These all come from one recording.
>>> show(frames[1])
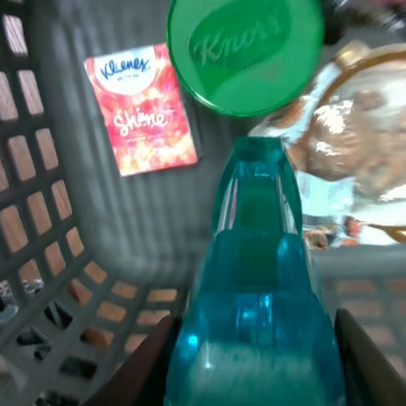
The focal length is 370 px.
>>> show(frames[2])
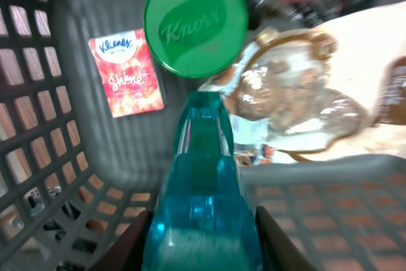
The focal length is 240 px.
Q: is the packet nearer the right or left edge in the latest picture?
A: Left.
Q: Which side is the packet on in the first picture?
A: Left.
